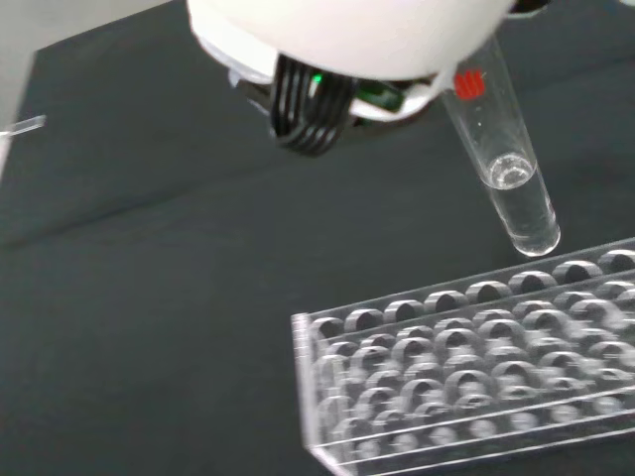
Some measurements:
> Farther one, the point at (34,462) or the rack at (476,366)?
point at (34,462)
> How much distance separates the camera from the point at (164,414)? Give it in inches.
17.3
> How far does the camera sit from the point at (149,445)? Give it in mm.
428
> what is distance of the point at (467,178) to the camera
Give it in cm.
47.0
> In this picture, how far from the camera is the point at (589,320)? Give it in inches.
14.5
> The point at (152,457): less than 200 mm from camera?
no
